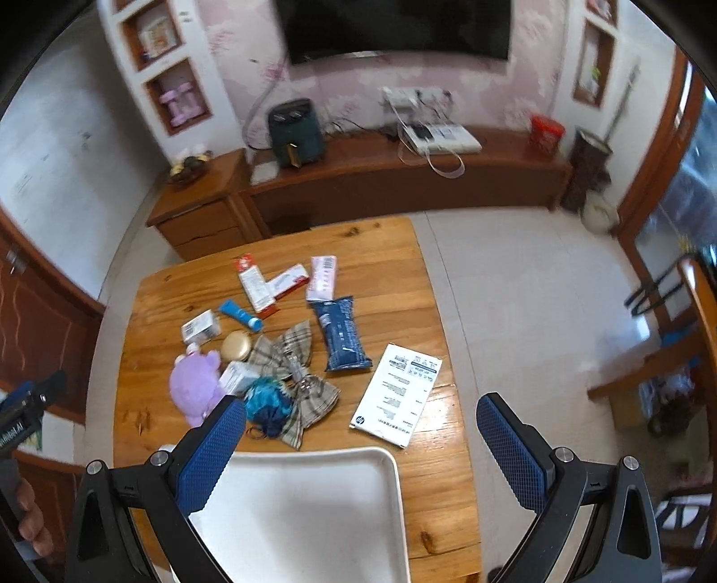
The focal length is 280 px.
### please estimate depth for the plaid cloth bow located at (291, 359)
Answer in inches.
Approximately 16.0 inches.

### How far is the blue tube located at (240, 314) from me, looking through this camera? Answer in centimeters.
Somewhere near 45.1 centimeters.

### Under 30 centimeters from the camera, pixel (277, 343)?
no

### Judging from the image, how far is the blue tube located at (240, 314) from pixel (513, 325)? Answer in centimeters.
It comes to 101.3 centimeters.

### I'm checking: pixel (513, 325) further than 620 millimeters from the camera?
yes

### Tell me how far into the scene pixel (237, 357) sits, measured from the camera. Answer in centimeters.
The camera is 40.1 centimeters from pixel (237, 357).

